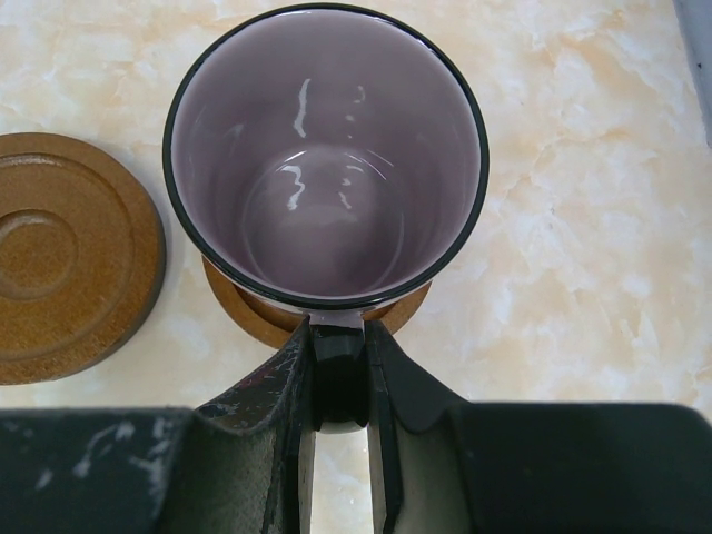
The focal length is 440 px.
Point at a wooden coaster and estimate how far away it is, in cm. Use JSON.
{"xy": [82, 245], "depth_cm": 18.9}
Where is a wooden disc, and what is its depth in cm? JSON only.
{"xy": [268, 323], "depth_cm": 19.4}
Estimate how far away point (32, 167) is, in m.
0.191
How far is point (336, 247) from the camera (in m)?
0.168
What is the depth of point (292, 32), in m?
0.126
